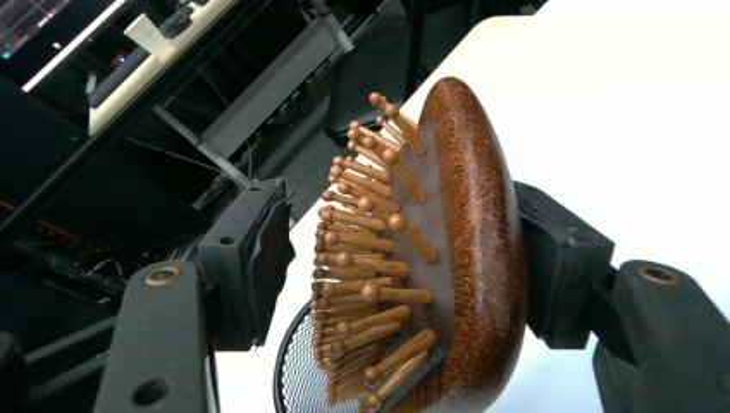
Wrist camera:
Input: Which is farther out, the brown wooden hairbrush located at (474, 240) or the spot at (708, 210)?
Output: The spot at (708, 210).
